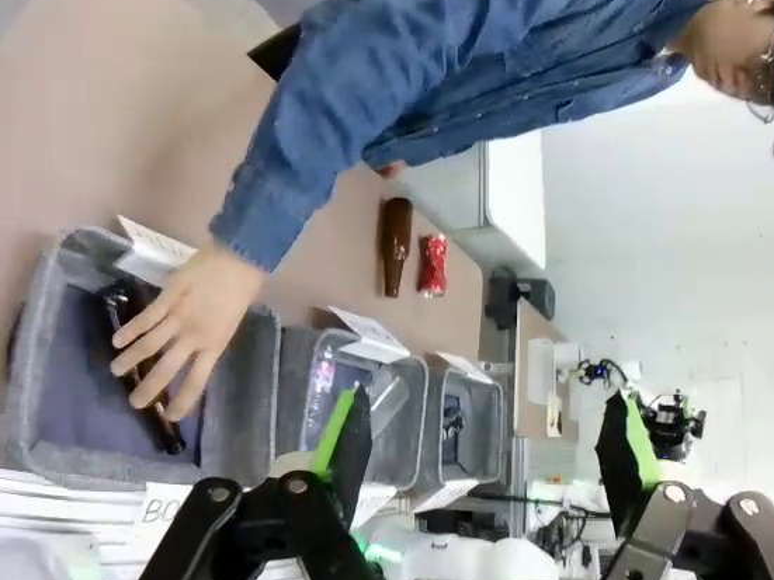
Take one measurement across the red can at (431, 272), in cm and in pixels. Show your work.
Real size ≈ 13.2 cm
Edge pixels: (431, 297), (433, 235)
Size in the image = √((433 − 431)² + (297 − 235)²) = 62 px
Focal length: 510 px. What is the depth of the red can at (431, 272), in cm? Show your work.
Depth = focal length × real size / size in the image = 510 × 13.2 / 62 = 108.6 cm
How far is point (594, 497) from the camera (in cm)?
196.4
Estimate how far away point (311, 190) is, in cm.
46.3
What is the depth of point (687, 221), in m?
3.20
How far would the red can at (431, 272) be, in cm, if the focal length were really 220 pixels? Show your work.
Depth = focal length × real size / size in the image = 220 × 13.2 / 62 = 46.8 cm
